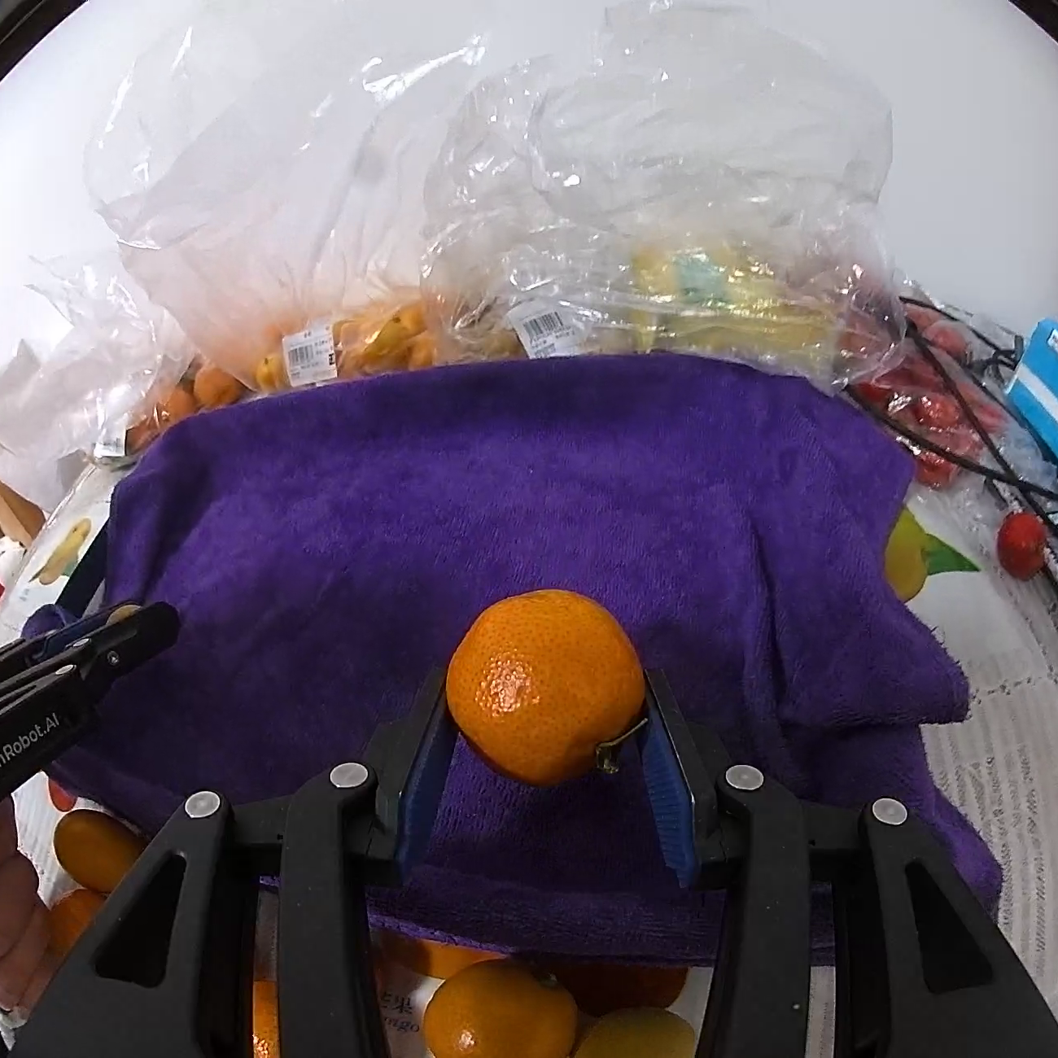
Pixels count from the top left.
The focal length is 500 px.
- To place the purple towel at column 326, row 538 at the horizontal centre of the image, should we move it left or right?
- right
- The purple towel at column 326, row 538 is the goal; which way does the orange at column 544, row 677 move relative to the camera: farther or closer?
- farther
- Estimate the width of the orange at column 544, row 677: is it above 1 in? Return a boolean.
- true
